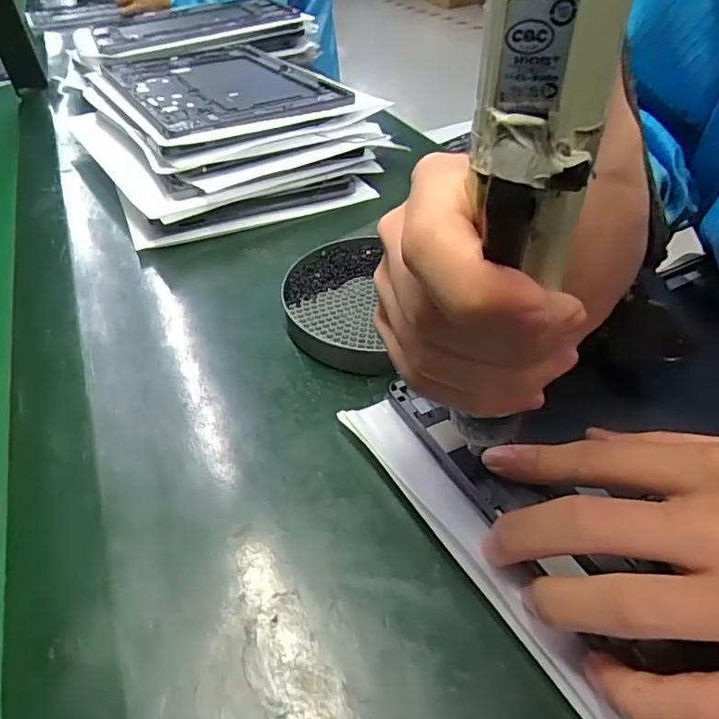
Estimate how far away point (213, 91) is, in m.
0.53
